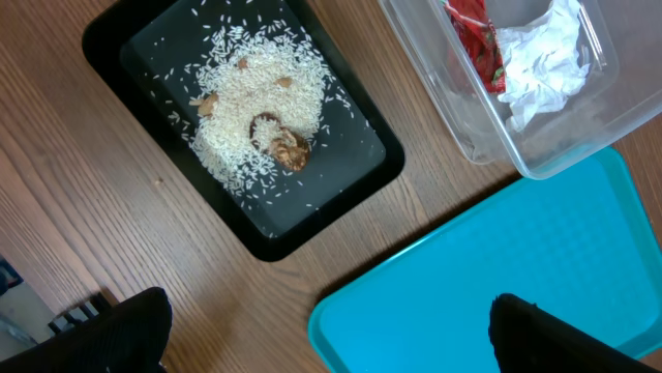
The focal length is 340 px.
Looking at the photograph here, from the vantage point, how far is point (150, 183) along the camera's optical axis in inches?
13.87

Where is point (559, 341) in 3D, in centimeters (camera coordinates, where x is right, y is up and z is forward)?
(4.6, -3.2, 6.8)

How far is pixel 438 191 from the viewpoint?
1.251ft

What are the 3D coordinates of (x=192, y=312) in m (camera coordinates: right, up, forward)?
(-0.163, -0.145, 0.388)

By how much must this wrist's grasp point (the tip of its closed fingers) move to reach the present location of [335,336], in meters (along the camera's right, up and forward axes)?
(0.004, -0.147, 0.314)

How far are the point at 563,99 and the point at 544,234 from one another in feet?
0.523

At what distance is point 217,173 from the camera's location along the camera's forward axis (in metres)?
0.355

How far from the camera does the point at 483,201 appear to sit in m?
0.372

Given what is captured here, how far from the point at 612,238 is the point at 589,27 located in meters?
0.252

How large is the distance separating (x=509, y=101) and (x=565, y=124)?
0.066m

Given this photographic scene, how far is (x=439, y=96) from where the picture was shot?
1.166 ft

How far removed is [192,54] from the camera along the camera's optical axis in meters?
0.327

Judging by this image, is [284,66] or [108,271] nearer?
[284,66]

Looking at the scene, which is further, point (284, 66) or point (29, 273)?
point (29, 273)

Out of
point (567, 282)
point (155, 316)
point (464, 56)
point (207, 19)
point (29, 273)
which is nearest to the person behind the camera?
point (155, 316)

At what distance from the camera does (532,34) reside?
0.324 m

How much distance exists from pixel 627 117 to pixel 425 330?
0.996 feet

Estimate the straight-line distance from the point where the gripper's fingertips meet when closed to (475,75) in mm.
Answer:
227

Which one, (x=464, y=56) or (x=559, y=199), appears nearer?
(x=464, y=56)

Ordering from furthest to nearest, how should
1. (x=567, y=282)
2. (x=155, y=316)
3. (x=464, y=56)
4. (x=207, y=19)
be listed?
(x=567, y=282), (x=207, y=19), (x=464, y=56), (x=155, y=316)

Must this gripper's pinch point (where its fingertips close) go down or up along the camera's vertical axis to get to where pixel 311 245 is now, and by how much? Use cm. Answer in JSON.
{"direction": "down", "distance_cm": 3.1}

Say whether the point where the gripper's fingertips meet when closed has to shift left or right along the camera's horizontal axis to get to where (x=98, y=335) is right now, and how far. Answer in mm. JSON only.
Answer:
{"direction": "left", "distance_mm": 46}

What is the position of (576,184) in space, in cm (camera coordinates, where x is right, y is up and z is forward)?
(28.6, 0.3, 39.1)

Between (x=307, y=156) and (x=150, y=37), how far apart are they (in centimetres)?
18.9

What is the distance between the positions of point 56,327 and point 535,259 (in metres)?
0.562

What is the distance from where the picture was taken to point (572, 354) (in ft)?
0.212

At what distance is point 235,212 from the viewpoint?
364 millimetres
